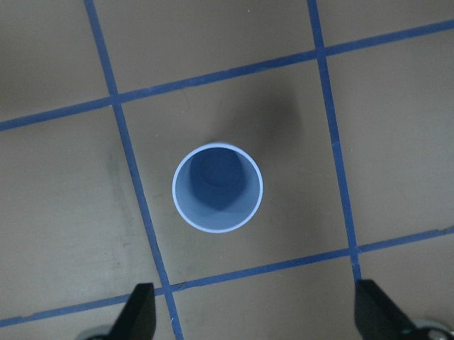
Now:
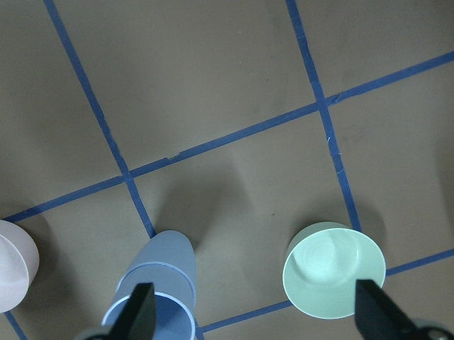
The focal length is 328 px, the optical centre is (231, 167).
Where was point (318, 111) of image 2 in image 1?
[163, 295]
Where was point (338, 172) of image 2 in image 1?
out of view
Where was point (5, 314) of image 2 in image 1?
out of view
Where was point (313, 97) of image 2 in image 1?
[159, 282]
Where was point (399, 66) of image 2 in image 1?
[237, 267]
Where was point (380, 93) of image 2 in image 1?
[220, 287]
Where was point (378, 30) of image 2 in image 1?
[219, 235]
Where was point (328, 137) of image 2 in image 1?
[171, 318]
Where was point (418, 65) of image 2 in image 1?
[255, 268]
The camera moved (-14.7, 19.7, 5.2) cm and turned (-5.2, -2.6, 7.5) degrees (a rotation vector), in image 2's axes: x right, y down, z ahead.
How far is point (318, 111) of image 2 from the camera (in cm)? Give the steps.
In image 1: (163, 295)
Lens distortion: small
With the camera's turn undone = (163, 295) rotated by (5.2, 2.6, -7.5) degrees = (195, 268)
Parallax in y = 268 - 111 = 157 px
Pixels from centre = 268 - 167 = 101 px
Depth = (focal length * move down - pixels from centre * move ahead) / parallax = (328 * 19.7 - 101 * 5.2) / 157 = (6461.6 - 525.2) / 157 = 5936.4 / 157 = 37.8 cm
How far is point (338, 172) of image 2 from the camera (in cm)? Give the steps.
In image 1: out of view, so can't triangulate
Estimated depth: about 39.6 cm
